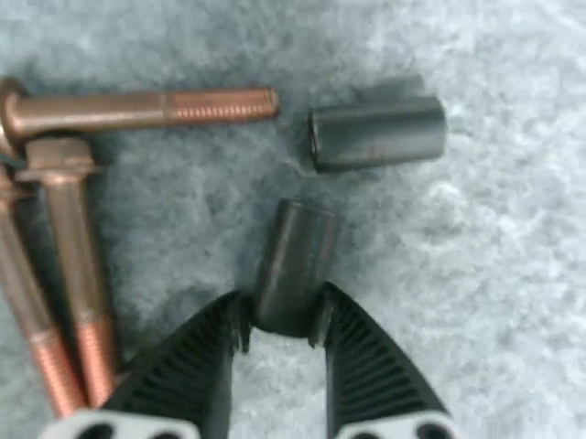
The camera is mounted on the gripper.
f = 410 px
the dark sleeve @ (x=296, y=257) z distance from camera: 109 mm
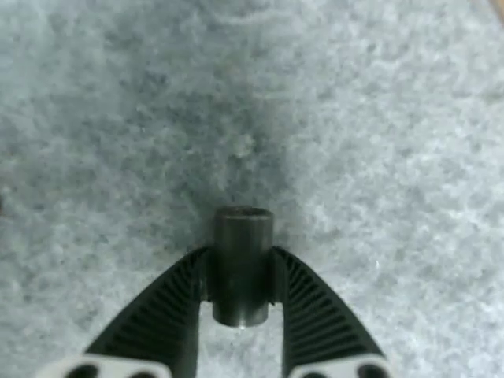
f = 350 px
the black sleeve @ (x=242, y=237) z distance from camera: 108 mm
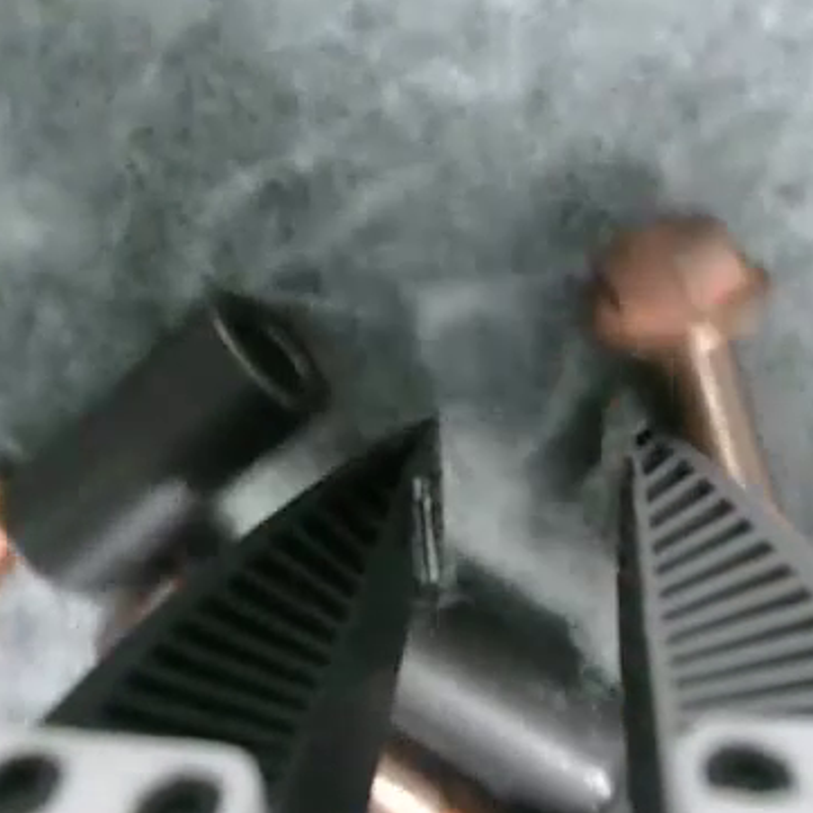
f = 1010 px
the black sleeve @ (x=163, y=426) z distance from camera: 103 mm
